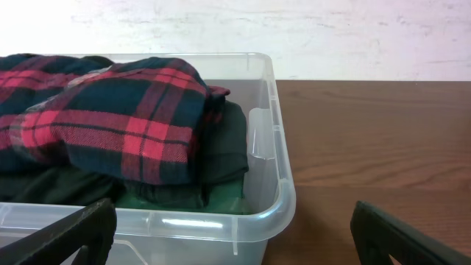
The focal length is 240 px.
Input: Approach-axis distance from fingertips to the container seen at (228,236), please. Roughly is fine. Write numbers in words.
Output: two centimetres
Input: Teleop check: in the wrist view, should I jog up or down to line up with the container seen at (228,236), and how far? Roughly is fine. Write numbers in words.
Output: down: three centimetres
